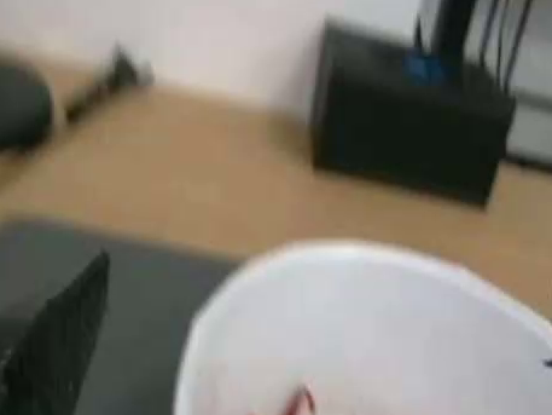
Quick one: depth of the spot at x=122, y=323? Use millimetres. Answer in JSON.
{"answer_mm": 414}
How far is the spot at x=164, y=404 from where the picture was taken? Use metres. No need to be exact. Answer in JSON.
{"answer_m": 0.37}
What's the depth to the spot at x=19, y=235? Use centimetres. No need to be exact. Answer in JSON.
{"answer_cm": 47}
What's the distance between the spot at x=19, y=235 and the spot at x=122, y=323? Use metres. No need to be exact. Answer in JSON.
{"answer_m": 0.12}
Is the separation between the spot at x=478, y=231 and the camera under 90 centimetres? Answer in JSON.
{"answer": true}
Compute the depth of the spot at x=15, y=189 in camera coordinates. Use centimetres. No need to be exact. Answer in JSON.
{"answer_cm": 51}
